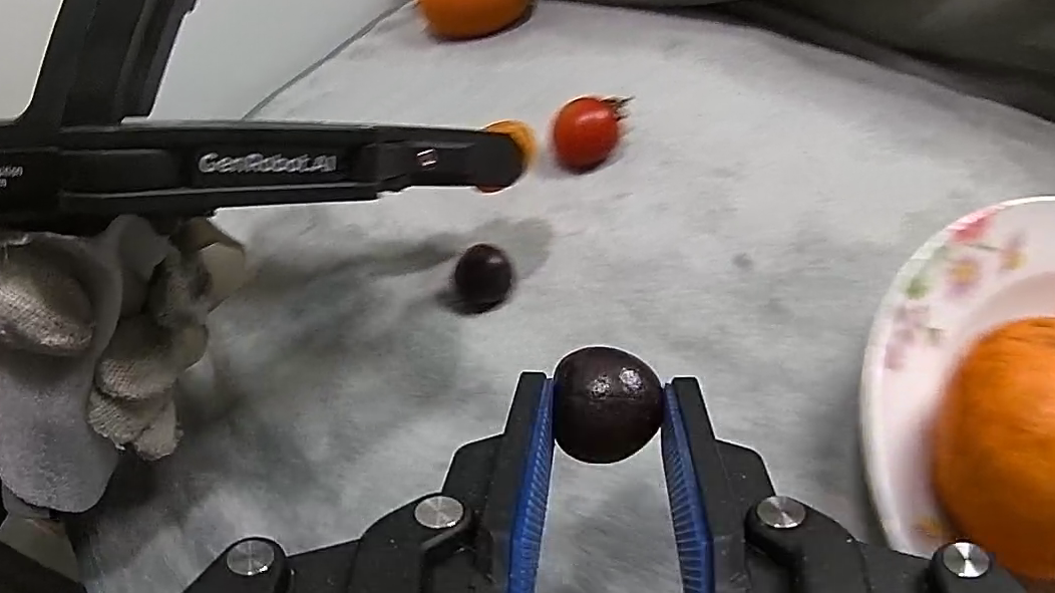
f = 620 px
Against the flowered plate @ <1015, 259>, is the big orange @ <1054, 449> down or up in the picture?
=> down
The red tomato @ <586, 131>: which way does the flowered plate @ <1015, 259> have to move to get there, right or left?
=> left
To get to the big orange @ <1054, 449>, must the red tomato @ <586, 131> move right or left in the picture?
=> right
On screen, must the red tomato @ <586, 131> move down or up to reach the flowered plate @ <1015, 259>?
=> down
